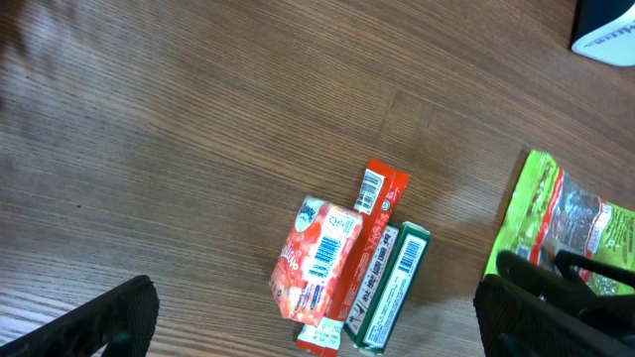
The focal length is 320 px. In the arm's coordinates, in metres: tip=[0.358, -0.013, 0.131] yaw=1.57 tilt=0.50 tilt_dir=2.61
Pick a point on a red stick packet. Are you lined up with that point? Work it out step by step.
Red stick packet: at (384, 182)
Spot straight below the gripper: (264, 219)
Gap right in the image ≈ 0.092 m
Gap up in the image ≈ 0.026 m
Image right, in the arm's axes = (cos(yaw), sin(yaw)) = (cos(1.57), sin(1.57)) = (0.001, 1.000)
Image up, in the arm's axes = (-sin(yaw), cos(yaw)) = (-1.000, 0.001)
Move = gap right × image right + gap up × image up = 0.092 × (0.001, 1.000) + 0.026 × (-1.000, 0.001) = (-0.026, 0.092) m
Goal = tip + move = (0.358, -0.013) + (-0.026, 0.092) = (0.332, 0.079) m
Length of the move = √((-0.026)² + 0.092²) = 0.096 m
Lined up (within 0.02 m)? 0.096 ≥ 0.02, so no
